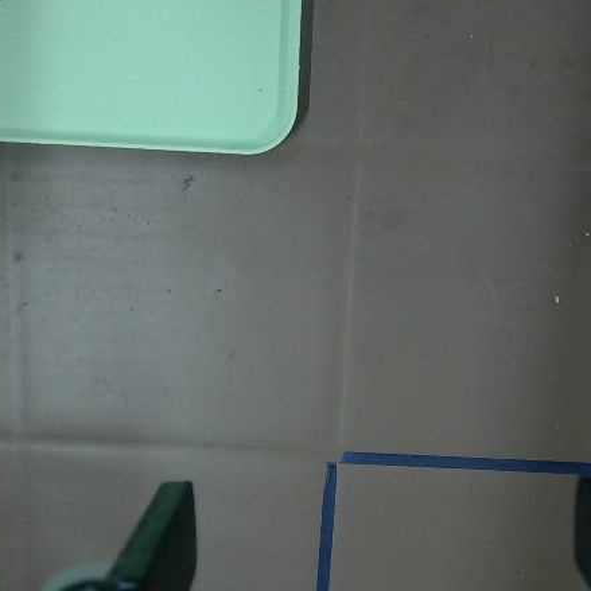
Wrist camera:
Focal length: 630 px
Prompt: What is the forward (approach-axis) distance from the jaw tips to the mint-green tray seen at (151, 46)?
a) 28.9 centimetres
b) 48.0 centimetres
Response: a

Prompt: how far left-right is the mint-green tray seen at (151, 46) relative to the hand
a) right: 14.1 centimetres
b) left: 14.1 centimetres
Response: b

